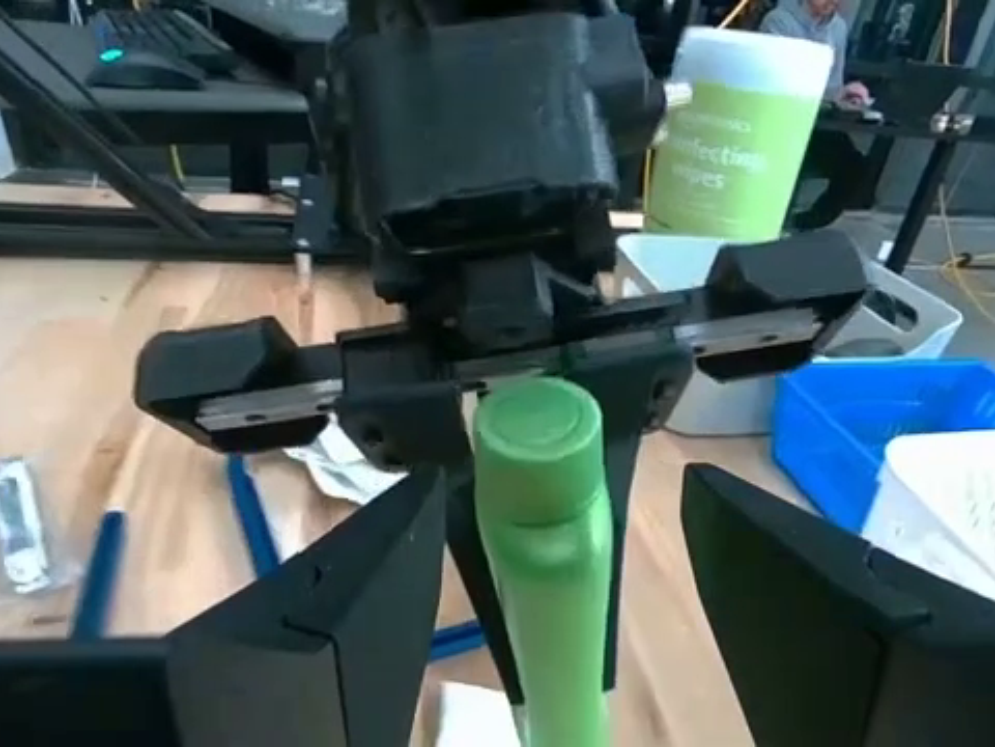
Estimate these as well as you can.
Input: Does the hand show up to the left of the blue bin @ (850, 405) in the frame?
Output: yes
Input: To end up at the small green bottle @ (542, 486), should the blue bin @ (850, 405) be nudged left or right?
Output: left
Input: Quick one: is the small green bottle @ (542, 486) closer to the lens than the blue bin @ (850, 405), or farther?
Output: closer
